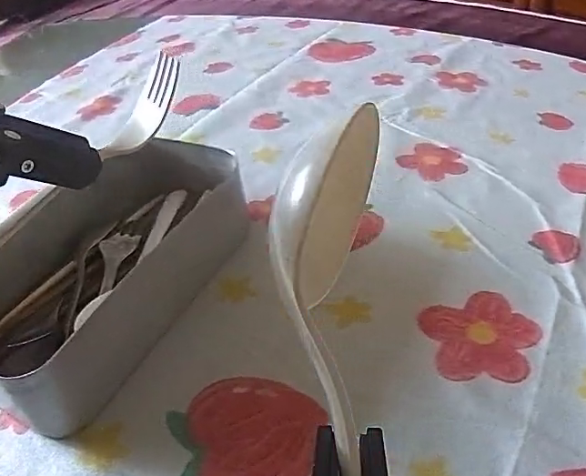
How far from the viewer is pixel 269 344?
0.306 meters

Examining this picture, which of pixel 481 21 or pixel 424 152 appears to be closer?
pixel 424 152

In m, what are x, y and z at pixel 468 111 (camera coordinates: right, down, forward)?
(0.161, -0.121, 0.499)

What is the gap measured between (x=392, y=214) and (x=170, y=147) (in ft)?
0.545

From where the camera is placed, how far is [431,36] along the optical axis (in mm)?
667

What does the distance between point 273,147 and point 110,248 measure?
0.175 meters

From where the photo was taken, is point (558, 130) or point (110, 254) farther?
point (558, 130)

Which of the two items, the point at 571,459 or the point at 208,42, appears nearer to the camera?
the point at 571,459

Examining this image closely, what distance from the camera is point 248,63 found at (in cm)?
64.7

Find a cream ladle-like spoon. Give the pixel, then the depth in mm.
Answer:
[328,213], 139 mm

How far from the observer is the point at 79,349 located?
258mm

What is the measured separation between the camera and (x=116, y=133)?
1.781 ft

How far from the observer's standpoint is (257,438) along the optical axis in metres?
0.261

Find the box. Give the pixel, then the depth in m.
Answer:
(106, 349), 0.276 m

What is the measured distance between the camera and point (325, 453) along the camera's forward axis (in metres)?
0.105

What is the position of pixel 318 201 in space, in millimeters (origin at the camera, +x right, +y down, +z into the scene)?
(6, -9, 137)

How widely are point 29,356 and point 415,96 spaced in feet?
1.348

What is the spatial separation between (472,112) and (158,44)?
1.558 feet

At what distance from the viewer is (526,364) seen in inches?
10.76
